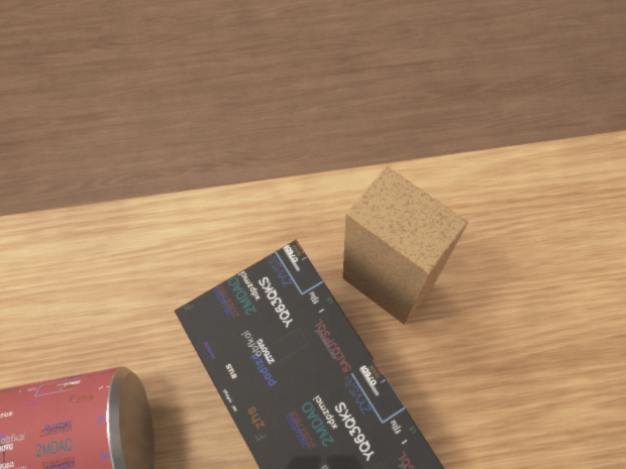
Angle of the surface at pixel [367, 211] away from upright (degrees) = 90
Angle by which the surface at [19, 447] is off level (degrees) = 1
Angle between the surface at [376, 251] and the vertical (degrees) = 0
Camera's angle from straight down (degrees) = 21
